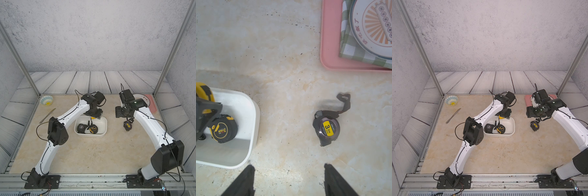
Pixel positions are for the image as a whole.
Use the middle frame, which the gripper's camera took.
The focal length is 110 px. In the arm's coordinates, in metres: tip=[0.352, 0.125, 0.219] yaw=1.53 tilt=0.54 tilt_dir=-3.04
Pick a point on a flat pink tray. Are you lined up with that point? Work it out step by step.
Flat pink tray: pixel (328, 50)
Where the gripper would land: (297, 129)
Gap right in the picture ≈ 0.085 m
Gap up in the picture ≈ 0.199 m
Picture right, in the arm's axes = (cos(yaw), sin(yaw)) = (cos(1.53), sin(1.53)) = (0.041, 0.999)
Picture up, in the arm's axes = (-sin(yaw), cos(yaw)) = (-0.999, 0.041)
Move = gap right * picture right + gap up * picture up = 0.085 * (0.041, 0.999) + 0.199 * (-0.999, 0.041) = (-0.195, 0.093) m
Target = tip + move = (0.352, 0.125) + (-0.195, 0.093) = (0.157, 0.218) m
Distance to move = sqrt((-0.195)^2 + 0.093^2) = 0.216 m
Lined up (within 0.02 m)? 0.216 >= 0.02, so no
